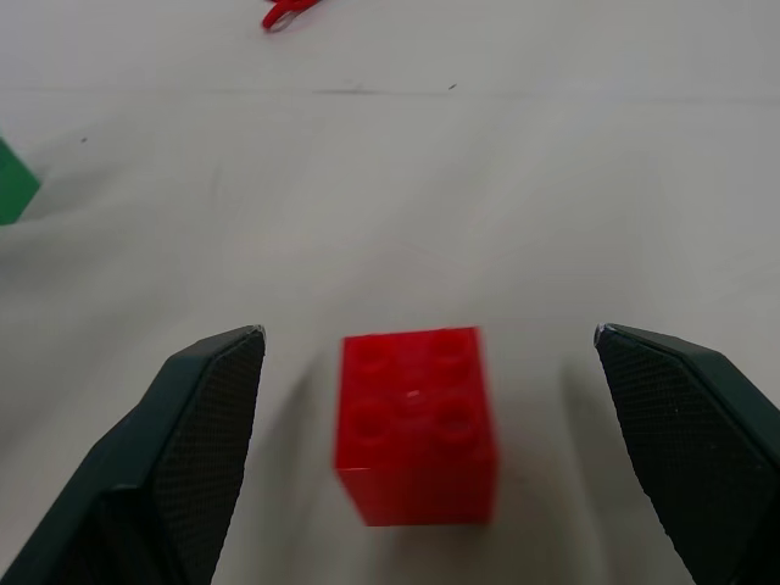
**Actual length of the red cube at pixel (416, 444), please. Use cm. A rough figure will do. Leave out the unit.**
4

**Quick one: is the red cube at pixel (416, 444) under 1.2cm wide? Answer yes or no.**
no

**which one closer to camera, the red cube at pixel (416, 444) or the green cube at pixel (20, 185)?**
red cube

**what is distance between the red cube at pixel (416, 444) and the green cube at pixel (20, 185)
Use cm. A rough figure will do. Leave out the unit.**
24

